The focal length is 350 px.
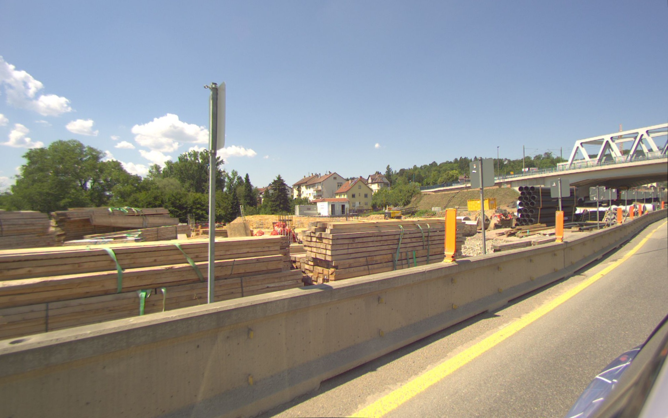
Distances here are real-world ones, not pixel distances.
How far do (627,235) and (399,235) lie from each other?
1223 centimetres

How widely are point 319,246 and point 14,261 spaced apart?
5295 mm

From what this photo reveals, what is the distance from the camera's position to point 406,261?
357 inches

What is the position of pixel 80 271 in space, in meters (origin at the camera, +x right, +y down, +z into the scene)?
(-3.50, 0.90, 4.85)

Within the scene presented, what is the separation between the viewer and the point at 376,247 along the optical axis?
8.48 m

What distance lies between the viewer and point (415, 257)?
9266mm

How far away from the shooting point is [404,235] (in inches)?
358

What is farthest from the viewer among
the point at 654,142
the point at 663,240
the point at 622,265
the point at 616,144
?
the point at 616,144

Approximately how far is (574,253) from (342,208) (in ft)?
223

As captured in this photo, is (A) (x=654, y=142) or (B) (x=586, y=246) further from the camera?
(A) (x=654, y=142)

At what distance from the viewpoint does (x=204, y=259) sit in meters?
5.76

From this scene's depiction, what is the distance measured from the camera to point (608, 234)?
37.2ft

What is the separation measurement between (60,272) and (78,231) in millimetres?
7599

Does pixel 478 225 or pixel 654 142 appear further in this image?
pixel 654 142

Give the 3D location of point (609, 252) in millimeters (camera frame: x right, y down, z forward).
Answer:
(9573, 1560, 11802)

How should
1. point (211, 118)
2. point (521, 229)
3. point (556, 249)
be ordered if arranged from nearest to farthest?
point (211, 118) < point (556, 249) < point (521, 229)

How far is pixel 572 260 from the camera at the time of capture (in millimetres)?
8423

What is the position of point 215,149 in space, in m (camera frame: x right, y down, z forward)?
(-0.99, -0.46, 2.99)

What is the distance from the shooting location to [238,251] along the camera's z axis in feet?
20.0

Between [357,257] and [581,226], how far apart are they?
21.0m

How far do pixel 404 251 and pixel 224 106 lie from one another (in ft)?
23.5

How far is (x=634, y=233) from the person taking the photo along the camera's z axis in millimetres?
16494

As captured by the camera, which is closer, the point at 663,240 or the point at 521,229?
the point at 663,240
